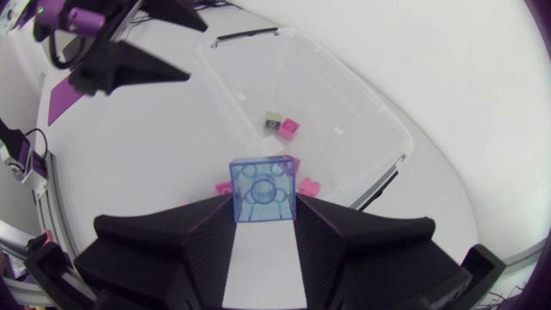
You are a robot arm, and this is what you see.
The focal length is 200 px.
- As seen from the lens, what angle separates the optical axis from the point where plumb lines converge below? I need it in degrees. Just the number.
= 30
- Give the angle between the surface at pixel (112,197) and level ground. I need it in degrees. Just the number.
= 0
